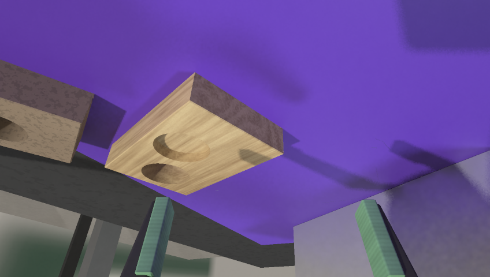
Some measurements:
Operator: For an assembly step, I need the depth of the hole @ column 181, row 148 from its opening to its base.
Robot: 0.3in
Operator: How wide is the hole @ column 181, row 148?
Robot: 1.4in
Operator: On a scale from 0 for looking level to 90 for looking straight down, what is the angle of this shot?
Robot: 33°
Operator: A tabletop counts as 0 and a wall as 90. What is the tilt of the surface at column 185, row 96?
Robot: 90°
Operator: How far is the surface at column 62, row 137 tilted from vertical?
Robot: 90°
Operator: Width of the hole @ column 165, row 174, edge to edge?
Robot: 1.4in
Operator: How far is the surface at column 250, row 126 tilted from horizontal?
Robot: 90°
